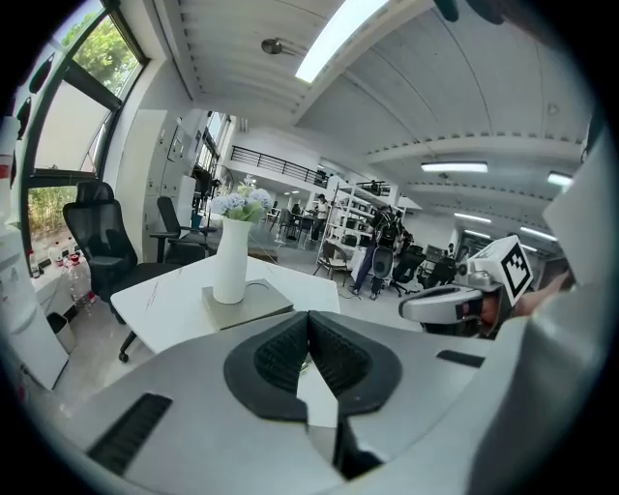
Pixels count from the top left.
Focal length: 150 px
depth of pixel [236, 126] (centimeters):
447.3
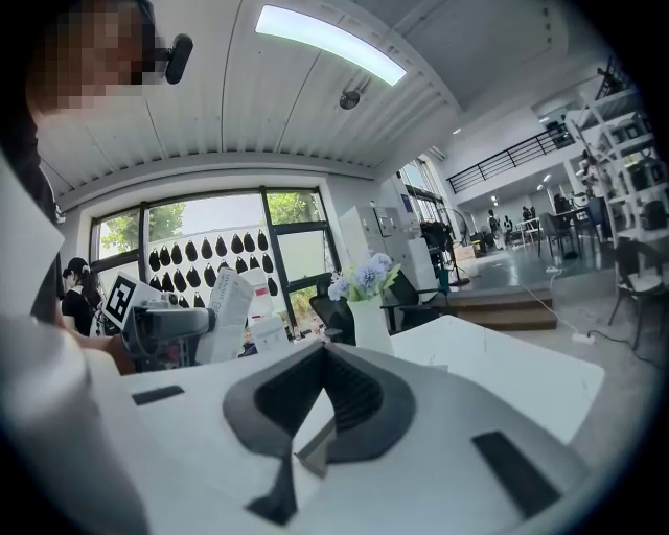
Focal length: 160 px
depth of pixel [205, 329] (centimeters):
12.7
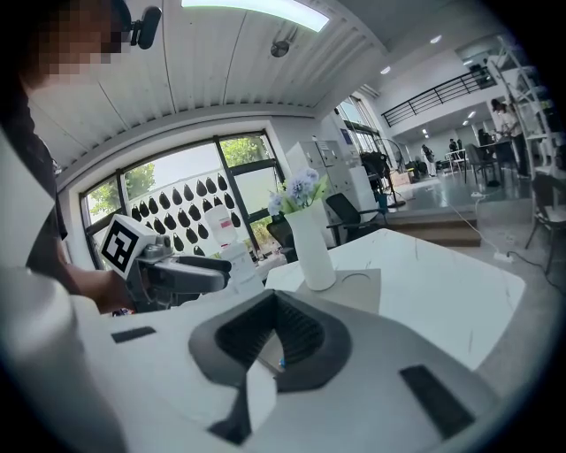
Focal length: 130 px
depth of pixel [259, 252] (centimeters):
206.3
